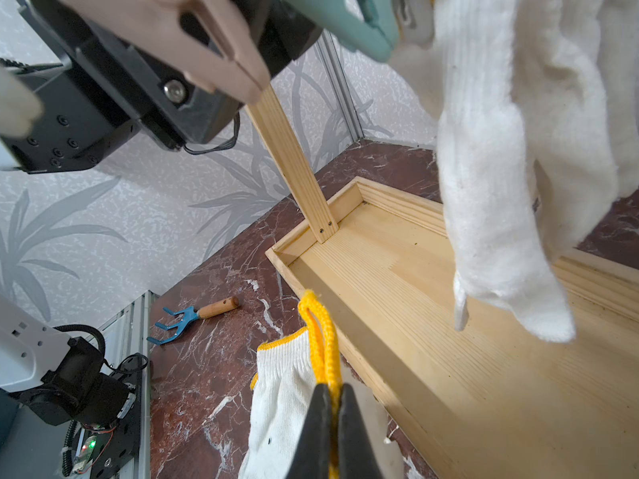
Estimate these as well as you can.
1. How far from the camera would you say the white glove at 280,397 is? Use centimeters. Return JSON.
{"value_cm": 31.0}
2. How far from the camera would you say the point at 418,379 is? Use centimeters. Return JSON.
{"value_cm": 28.9}
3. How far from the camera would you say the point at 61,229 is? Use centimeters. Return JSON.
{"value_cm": 61.1}
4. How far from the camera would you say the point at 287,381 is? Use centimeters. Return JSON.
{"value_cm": 31.6}
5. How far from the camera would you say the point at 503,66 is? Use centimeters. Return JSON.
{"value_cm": 9.5}
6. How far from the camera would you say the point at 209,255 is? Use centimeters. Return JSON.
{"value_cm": 77.1}
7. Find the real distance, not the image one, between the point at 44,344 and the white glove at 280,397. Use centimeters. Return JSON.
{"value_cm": 32.7}
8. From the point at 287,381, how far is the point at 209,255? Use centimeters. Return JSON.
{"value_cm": 54.1}
